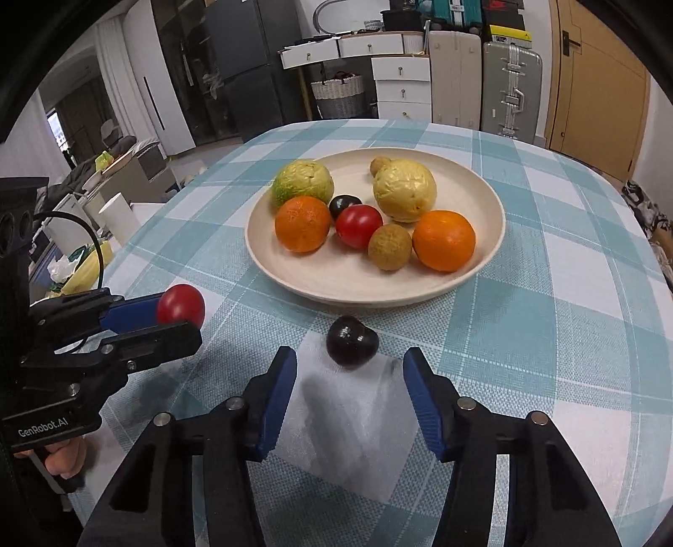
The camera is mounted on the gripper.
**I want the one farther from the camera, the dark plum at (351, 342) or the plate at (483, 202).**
The plate is farther.

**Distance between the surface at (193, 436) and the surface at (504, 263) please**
About 7.8 in, straight-line.

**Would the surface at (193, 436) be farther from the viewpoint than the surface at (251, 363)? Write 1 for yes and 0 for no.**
0

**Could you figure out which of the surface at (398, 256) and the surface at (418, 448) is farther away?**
It would be the surface at (398, 256).

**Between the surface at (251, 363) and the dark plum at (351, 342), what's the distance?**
It comes to 2.6 in.

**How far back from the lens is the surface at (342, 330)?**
4.8 in from the camera.

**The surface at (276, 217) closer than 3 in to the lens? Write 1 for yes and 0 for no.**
0

